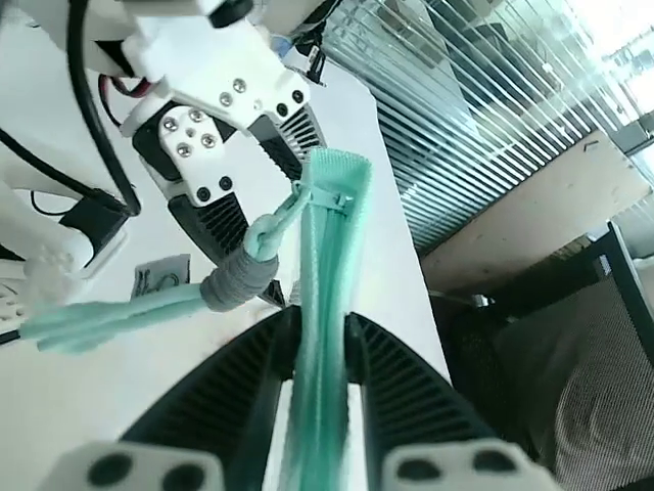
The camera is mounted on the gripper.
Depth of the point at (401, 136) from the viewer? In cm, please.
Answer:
104
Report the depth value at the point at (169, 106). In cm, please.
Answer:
19
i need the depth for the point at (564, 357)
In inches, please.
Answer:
34
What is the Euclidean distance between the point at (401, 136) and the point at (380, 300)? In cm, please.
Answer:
53
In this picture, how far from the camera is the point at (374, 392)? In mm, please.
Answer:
98
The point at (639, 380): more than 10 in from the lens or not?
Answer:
yes
